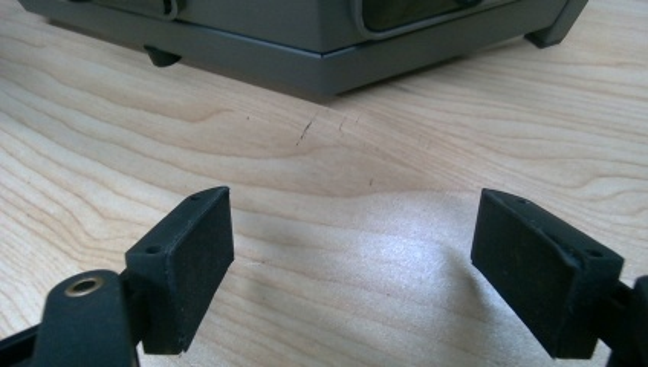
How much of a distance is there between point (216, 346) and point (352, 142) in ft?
0.22

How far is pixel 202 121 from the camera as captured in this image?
4.50 inches

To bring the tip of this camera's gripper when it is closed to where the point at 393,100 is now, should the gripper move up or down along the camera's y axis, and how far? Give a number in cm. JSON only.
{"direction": "up", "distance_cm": 3.5}

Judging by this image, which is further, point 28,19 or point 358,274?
point 28,19

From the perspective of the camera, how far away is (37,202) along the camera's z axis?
0.333 ft

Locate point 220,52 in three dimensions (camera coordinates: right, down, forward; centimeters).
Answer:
(-3.5, -4.4, 11.2)

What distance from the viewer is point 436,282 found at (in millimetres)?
80

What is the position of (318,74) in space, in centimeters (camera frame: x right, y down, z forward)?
(-0.1, -3.2, 9.7)

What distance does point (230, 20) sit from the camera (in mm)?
99

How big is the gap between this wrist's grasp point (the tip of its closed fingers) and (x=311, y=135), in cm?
2.6

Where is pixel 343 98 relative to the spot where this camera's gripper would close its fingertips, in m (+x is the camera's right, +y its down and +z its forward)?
(-0.002, -0.036, 0.002)

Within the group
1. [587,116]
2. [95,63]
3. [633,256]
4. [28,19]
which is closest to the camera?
[633,256]

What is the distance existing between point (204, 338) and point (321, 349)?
0.03 metres

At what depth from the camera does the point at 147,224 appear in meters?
0.09

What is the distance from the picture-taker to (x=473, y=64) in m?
0.12

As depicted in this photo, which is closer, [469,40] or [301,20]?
[301,20]

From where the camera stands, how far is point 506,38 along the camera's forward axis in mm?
113

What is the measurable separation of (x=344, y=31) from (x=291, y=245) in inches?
2.29

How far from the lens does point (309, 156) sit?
0.336 ft

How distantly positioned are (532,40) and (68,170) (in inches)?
6.67

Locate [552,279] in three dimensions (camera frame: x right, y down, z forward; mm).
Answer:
(35, 15, 50)

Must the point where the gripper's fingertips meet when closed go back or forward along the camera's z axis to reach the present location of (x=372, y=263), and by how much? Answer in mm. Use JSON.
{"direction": "back", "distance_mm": 29}

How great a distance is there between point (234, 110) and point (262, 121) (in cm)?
1.2

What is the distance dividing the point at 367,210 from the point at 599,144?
0.07m

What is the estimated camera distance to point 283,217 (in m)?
0.09

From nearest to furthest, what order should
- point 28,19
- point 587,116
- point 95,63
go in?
point 587,116
point 95,63
point 28,19

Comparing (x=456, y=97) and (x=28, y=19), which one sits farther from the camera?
(x=28, y=19)
